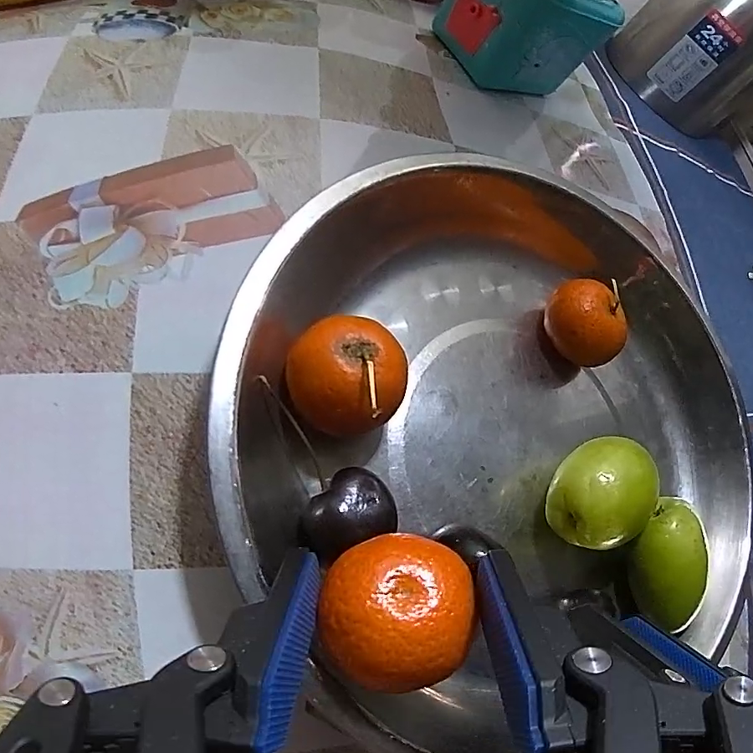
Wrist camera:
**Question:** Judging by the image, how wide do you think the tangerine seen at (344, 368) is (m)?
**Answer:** About 0.036 m across.

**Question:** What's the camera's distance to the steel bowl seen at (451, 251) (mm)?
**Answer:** Around 200 mm.

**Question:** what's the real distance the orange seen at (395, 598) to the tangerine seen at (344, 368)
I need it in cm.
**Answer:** The distance is about 6.5 cm.

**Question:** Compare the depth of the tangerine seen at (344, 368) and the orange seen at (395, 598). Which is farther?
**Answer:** The tangerine, by depth.

